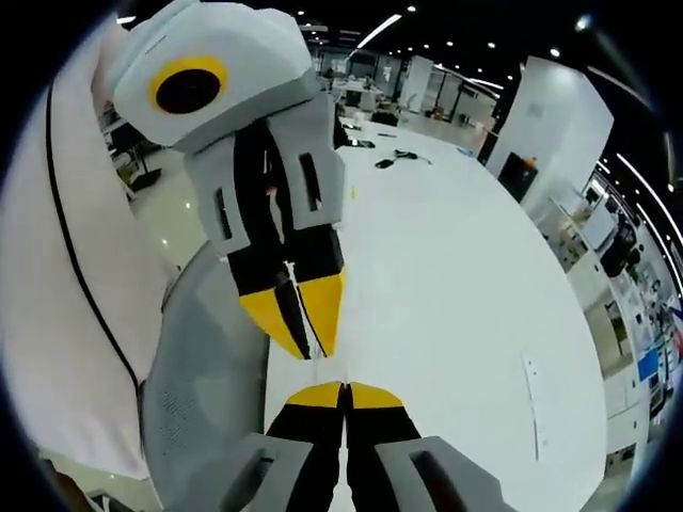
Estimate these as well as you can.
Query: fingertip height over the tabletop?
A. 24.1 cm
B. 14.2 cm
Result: A
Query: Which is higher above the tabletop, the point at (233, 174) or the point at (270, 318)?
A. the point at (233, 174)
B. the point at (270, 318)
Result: A
